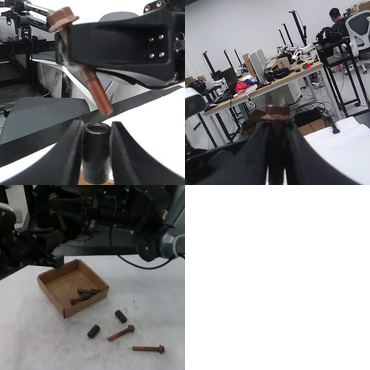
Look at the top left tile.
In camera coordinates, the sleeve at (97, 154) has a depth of 10.6 centimeters.
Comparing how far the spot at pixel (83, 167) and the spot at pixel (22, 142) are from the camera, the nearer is the spot at pixel (83, 167).
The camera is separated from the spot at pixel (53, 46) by 118.0 centimeters.
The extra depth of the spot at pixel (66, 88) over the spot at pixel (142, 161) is 138.9 centimeters.
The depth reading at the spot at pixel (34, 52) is 110.3 centimeters.
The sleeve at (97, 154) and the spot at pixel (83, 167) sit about 1.2 centimeters from each other.
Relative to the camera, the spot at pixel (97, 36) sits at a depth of 11.2 centimeters.
